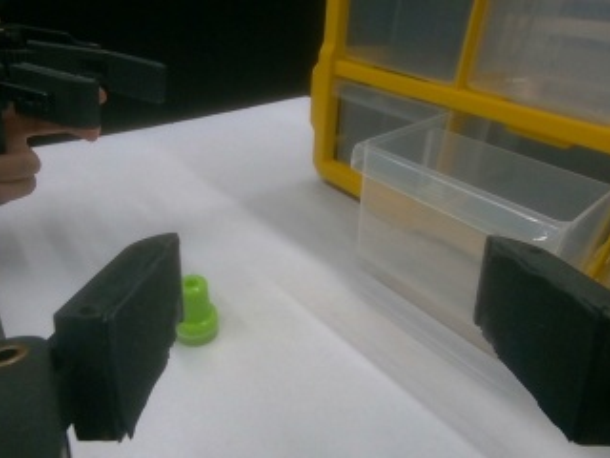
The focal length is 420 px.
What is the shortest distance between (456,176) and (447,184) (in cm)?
9.1

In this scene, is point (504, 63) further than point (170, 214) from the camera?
No

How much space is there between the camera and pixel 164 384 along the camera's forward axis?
0.715ft

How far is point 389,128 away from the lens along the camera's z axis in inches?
13.88

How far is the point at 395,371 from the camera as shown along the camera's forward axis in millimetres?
234

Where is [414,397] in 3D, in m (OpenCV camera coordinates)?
(0.058, 0.089, 0.220)

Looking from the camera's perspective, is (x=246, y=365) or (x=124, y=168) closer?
(x=246, y=365)

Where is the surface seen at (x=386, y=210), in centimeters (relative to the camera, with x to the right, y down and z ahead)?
(4.8, -1.1, 25.1)

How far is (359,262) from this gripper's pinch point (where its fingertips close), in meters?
0.21

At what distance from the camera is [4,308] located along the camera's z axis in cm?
25.7

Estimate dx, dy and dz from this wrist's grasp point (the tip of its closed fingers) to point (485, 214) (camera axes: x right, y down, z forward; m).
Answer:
(0.076, -0.013, 0.076)

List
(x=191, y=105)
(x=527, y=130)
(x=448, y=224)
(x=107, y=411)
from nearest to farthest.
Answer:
1. (x=107, y=411)
2. (x=448, y=224)
3. (x=527, y=130)
4. (x=191, y=105)

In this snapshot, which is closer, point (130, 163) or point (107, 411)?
point (107, 411)

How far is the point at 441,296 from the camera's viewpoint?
241 millimetres

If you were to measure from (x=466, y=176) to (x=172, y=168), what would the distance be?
0.30 metres

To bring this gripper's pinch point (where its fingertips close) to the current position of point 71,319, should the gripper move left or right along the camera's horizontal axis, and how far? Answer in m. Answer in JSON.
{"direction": "left", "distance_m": 0.041}

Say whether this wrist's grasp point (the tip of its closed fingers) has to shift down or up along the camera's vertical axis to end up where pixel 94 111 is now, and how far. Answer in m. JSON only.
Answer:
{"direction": "up", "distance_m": 0.063}

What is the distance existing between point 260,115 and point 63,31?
257 mm

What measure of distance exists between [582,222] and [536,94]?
0.11 meters

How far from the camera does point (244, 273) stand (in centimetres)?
30.0

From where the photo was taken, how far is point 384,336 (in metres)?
0.26

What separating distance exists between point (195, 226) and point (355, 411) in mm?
205

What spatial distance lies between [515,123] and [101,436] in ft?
0.91

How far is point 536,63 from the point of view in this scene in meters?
0.26

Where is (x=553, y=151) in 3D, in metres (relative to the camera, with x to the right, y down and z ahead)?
(0.152, -0.047, 0.258)

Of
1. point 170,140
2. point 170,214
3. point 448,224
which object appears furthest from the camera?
point 170,140

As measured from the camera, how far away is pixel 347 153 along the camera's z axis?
40.2 cm
